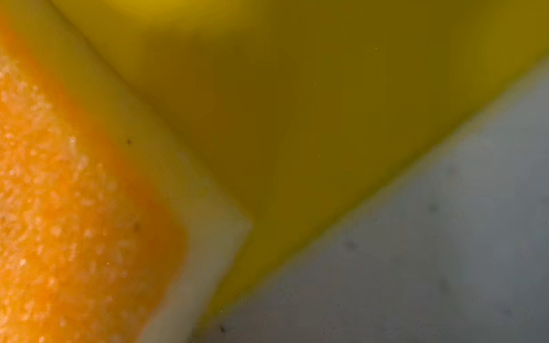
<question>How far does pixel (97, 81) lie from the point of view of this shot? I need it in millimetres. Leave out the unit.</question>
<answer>86</answer>
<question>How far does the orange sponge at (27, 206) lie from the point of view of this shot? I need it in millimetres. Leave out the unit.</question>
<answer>83</answer>
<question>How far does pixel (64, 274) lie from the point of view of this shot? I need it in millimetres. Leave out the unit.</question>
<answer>78</answer>
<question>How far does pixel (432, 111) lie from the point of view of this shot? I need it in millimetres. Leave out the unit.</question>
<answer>67</answer>
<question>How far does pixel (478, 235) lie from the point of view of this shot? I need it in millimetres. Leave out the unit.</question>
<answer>68</answer>
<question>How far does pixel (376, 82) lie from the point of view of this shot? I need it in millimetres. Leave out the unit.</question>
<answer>69</answer>
